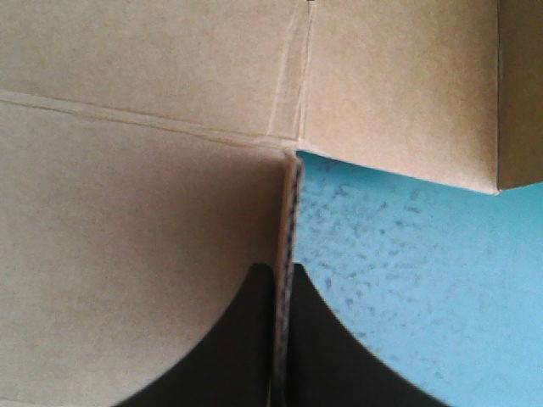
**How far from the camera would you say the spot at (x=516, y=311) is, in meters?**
Roughly 0.255 m from the viewpoint.

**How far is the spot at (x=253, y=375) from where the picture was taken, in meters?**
I'd say 0.068 m.

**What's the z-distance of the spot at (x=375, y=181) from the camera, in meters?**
That's 0.224 m.

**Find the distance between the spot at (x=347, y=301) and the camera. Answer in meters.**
Estimated at 0.220 m.

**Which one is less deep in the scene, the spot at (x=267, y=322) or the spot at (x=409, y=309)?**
The spot at (x=267, y=322) is closer to the camera.

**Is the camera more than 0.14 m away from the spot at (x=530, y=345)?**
yes

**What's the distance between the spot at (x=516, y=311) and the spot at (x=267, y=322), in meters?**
Roughly 0.227 m in a straight line.

